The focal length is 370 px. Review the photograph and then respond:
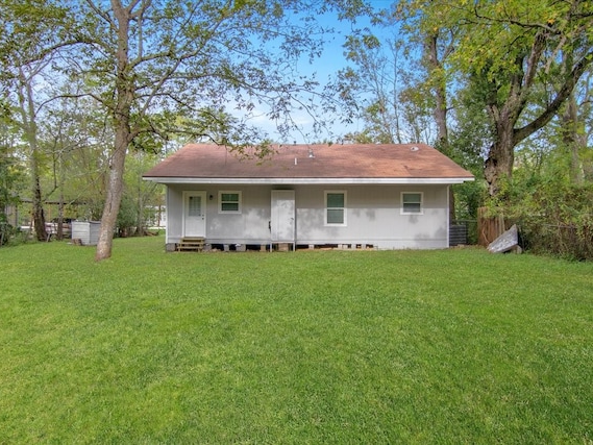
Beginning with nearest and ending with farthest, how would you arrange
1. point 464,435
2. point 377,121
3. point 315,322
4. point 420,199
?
point 464,435 < point 315,322 < point 420,199 < point 377,121

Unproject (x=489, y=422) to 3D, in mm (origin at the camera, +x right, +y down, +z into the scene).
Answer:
(1305, 1353, 2479)

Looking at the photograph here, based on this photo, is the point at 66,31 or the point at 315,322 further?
the point at 66,31

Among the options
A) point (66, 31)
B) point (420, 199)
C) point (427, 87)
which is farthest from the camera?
point (420, 199)

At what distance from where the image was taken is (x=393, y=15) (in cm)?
630

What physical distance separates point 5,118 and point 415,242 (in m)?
11.7

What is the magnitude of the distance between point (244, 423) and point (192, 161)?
38.9 feet

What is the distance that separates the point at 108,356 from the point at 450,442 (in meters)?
3.16

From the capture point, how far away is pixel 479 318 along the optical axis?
445 cm

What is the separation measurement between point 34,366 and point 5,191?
53.1 ft

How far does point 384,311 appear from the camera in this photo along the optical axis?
4.82 metres

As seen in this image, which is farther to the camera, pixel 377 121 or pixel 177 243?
pixel 377 121

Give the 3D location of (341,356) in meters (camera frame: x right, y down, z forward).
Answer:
(0.43, 1.28, 3.53)

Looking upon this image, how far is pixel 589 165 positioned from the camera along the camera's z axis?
74.7 ft

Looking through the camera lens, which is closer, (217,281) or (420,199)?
(217,281)

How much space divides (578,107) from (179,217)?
23.6 metres

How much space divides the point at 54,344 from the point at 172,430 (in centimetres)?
233

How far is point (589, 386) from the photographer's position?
2.86 meters

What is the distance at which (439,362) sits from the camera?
11.0ft

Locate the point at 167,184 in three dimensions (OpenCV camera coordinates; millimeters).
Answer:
(-4217, -1226, 12414)

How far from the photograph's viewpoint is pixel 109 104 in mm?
9443

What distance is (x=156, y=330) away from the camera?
436 centimetres

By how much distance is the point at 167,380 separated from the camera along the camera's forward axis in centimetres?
324
